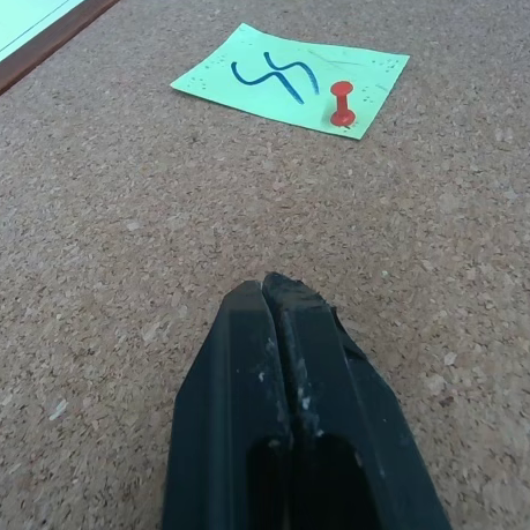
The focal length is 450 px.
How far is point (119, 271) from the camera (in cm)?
11.8
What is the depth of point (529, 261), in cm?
10.5
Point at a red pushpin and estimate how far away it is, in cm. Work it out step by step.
Location: (343, 101)
Edges: (342, 81), (342, 126)
Size in the image = 126 − 81 = 45 px
Real size ≈ 1.4 cm
Distance from the camera = focal length × real size / size in the image = 450 × 1.4 / 45 = 14.0 cm
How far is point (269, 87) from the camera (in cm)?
16.6
